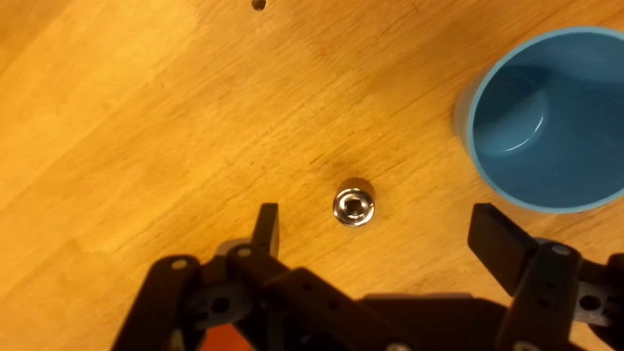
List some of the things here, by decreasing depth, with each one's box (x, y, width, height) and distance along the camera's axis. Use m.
- silver metal socket: [333, 178, 42, 49], 0.231 m
- blue plastic cup: [454, 27, 170, 186], 0.217 m

